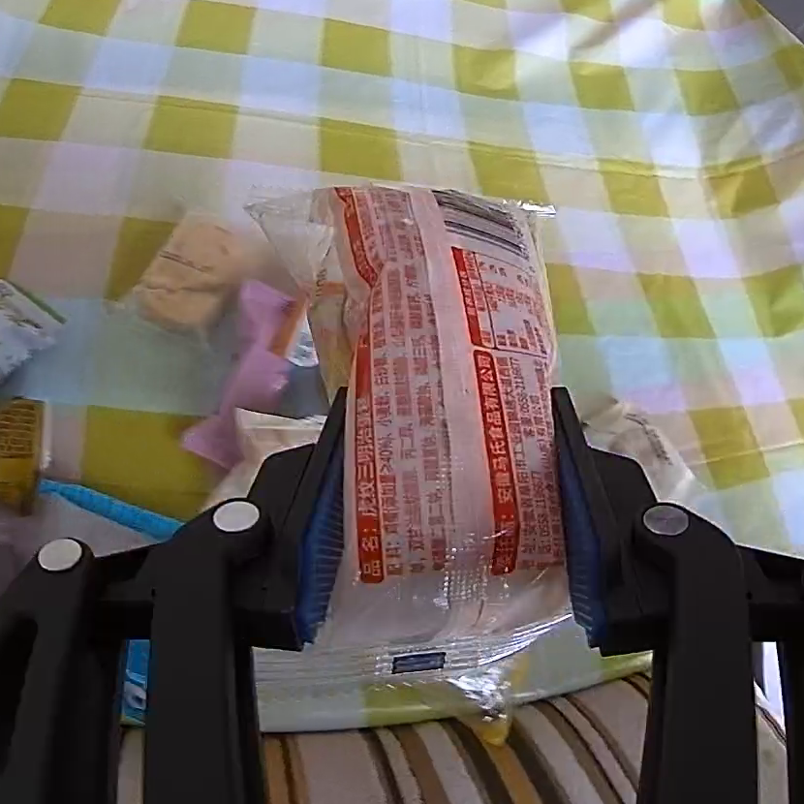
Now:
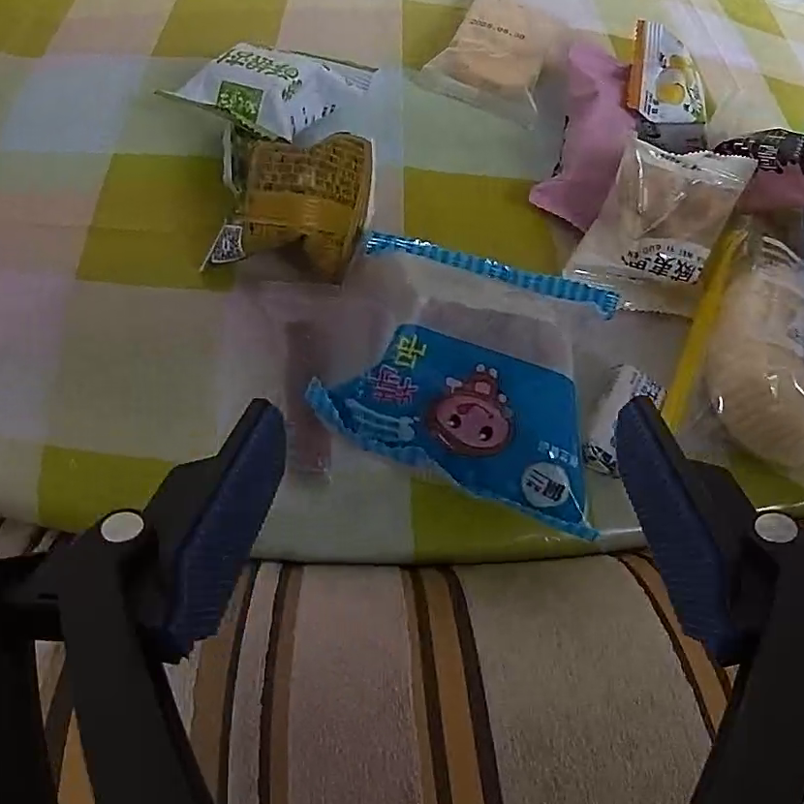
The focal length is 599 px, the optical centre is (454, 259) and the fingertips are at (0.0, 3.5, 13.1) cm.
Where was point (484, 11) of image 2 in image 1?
[181, 240]
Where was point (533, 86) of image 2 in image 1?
[210, 323]
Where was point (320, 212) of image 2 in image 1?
out of view
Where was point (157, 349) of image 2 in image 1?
out of view
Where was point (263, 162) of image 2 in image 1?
out of view
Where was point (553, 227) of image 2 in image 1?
[207, 462]
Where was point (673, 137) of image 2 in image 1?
[308, 381]
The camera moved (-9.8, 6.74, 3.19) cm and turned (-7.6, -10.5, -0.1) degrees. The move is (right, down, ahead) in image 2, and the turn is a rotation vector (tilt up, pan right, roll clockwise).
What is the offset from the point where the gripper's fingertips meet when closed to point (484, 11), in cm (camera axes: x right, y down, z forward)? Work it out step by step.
In image 1: (181, 240)
Lens distortion: too large to triangulate
Estimated depth ≈ 26.0 cm
Right of the camera ≈ 1.4 cm
Down from the camera ≈ -11.5 cm
From the fingertips = (right, down, depth) − fingertips = (1.4, -11.5, 26.0) − (0.0, 3.5, 13.1) = (1.4, -15.0, 12.9) cm
Between the fingers? no
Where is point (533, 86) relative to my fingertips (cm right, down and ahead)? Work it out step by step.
In image 1: (210, 323)
Lens distortion: too large to triangulate
Estimated depth ≈ 25.2 cm
Right of the camera ≈ 3.4 cm
Down from the camera ≈ -7.5 cm
From the fingertips = (right, down, depth) − fingertips = (3.4, -7.5, 25.2) − (0.0, 3.5, 13.1) = (3.4, -11.0, 12.1) cm
Between the fingers? no
